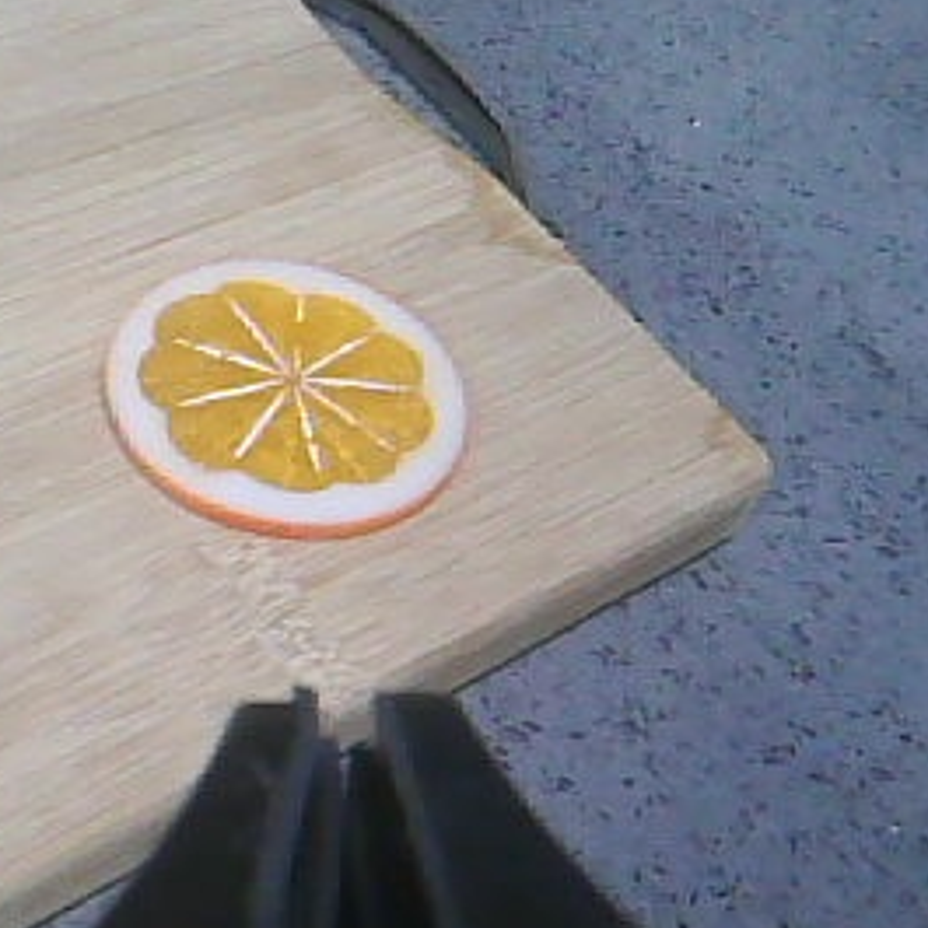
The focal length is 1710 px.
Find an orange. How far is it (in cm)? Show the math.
Position in the image: (281, 393)
Edges: (110, 399), (464, 399)
Apparent size = 464 - 110 = 354 px
Physical size ≈ 5.8 cm
Depth = focal length · physical size / apparent size = 1710 · 5.8 / 354 = 28.0 cm
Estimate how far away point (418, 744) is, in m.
0.112
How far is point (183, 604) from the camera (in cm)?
24.9
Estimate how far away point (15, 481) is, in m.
0.259
